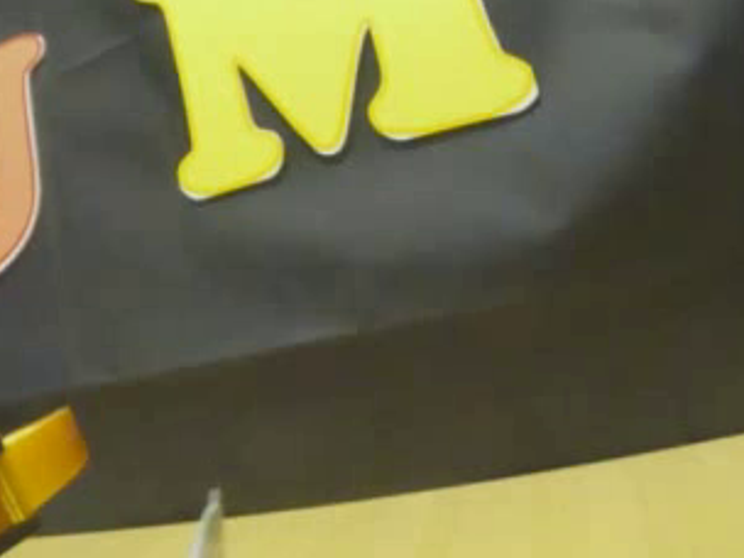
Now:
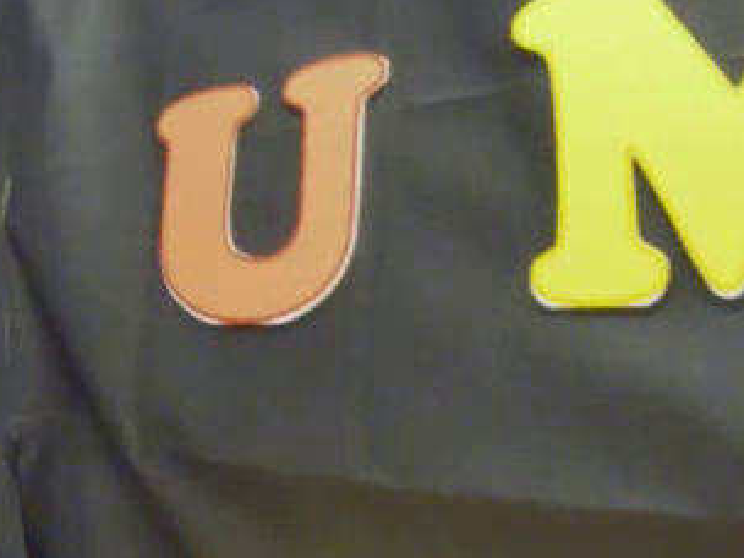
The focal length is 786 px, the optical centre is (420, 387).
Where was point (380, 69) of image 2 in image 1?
[37, 46]
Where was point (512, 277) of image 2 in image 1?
[166, 184]
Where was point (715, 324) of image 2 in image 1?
[328, 177]
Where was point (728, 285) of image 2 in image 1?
[329, 144]
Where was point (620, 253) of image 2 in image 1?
[242, 141]
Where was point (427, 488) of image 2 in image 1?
[136, 375]
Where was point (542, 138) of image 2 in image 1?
[167, 68]
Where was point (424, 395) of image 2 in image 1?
[113, 298]
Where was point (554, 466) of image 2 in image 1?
[226, 328]
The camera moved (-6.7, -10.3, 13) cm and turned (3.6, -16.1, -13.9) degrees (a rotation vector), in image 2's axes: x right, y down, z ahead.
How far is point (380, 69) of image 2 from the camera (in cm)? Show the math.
Same point in image 1: (37, 46)
Lens distortion: too large to triangulate
Depth by eye ≈ 68.0 cm
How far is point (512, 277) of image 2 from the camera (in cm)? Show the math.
Same point in image 1: (166, 184)
Lens distortion: too large to triangulate
Depth by eye ≈ 62.1 cm
